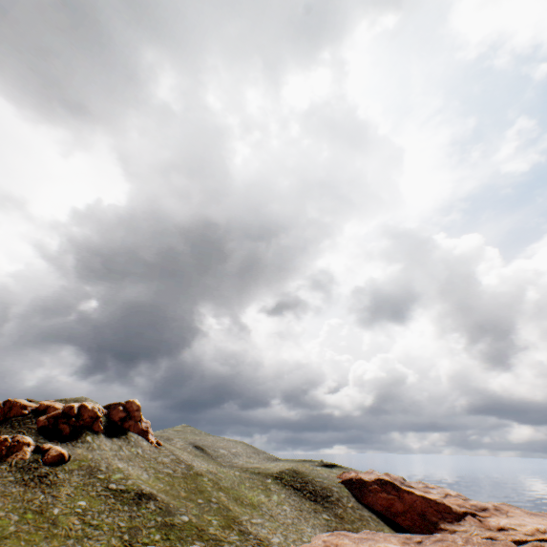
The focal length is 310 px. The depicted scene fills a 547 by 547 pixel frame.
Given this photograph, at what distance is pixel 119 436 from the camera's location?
207 ft

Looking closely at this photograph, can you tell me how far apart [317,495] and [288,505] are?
808 cm

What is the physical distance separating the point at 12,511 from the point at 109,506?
11263 mm

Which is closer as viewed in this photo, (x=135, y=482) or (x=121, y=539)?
(x=121, y=539)

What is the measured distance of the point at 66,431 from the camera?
56.0m

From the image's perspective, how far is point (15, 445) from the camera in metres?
48.9

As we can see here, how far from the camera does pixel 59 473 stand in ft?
152

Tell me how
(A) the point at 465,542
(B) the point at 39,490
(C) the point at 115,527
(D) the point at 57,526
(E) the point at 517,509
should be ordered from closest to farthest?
(D) the point at 57,526, (C) the point at 115,527, (B) the point at 39,490, (A) the point at 465,542, (E) the point at 517,509

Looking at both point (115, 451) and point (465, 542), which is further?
point (115, 451)

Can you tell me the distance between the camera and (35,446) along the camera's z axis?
50.4m

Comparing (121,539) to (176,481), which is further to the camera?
(176,481)

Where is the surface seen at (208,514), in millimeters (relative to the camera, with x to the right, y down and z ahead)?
(-10333, 38529, 47641)

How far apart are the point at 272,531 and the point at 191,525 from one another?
12.9m

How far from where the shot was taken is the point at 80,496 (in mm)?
43176

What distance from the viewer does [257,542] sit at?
4348 cm

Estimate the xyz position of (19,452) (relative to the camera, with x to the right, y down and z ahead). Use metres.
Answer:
(-40.91, 29.08, 48.37)

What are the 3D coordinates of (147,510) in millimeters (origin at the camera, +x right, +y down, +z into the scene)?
(-18691, 35381, 44413)

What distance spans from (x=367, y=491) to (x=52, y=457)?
62707 mm

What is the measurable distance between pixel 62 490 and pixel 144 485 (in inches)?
463

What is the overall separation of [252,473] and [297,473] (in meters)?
10.7

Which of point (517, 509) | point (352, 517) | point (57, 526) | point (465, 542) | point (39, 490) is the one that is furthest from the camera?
point (517, 509)

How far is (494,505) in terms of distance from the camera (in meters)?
70.4

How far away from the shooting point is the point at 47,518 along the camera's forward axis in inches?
1477
